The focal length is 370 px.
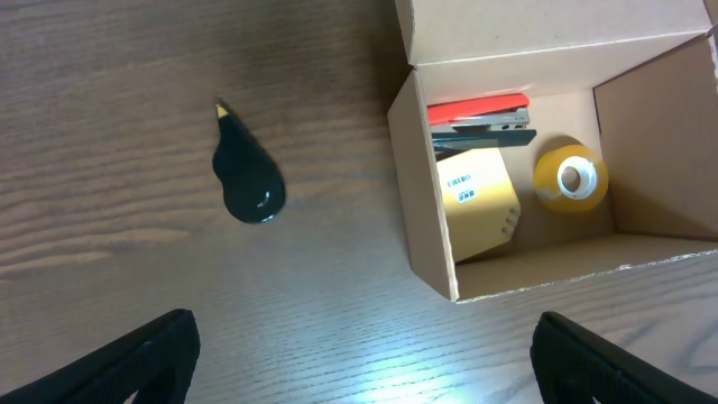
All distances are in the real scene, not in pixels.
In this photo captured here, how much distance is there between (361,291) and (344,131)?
13.1cm

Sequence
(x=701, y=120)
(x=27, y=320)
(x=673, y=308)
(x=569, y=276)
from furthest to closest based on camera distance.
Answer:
(x=673, y=308), (x=27, y=320), (x=701, y=120), (x=569, y=276)

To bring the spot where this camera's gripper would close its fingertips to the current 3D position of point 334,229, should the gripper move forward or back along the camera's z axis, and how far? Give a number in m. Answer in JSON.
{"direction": "forward", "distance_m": 0.201}

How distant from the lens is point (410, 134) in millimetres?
236

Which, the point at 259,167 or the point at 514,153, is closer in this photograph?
the point at 259,167

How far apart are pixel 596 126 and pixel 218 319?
35.9cm

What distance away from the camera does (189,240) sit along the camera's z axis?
11.21 inches

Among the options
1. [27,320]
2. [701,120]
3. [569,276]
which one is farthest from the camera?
[27,320]

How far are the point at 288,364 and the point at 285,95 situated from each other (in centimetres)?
21.6

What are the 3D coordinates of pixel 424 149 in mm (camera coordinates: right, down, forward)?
(35, -30, 207)

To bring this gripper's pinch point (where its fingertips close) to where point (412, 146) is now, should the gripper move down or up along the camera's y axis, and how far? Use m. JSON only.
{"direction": "up", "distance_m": 0.070}

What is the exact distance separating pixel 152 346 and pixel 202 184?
0.754ft

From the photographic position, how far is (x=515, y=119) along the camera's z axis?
289 millimetres

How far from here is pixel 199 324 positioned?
0.932 ft

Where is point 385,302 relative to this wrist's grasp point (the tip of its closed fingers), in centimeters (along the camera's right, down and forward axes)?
(2.0, 4.8, 20.4)

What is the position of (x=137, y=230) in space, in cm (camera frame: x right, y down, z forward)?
(-17.5, 2.2, 28.1)

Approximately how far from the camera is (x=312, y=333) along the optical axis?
0.293 meters

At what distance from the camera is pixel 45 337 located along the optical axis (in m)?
0.273

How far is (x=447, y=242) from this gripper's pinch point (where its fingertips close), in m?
0.116

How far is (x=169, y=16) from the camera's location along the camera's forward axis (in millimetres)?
288

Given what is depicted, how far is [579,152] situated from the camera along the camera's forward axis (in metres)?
0.296

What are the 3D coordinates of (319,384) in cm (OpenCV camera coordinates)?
(-3.5, 14.6, 29.2)

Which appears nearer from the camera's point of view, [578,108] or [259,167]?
[259,167]

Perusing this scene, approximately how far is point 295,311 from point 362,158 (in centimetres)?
13.5

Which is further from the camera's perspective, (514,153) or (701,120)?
(514,153)

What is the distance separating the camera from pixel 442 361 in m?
0.303

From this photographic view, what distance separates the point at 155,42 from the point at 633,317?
0.466 metres
